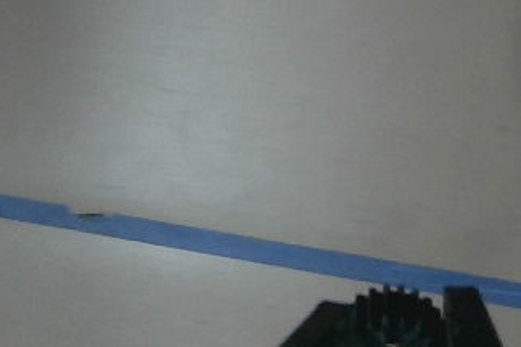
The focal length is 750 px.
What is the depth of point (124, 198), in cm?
26.4
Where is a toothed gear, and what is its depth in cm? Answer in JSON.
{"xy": [401, 330], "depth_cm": 14.3}
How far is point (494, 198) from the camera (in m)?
0.239
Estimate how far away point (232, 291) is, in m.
0.268
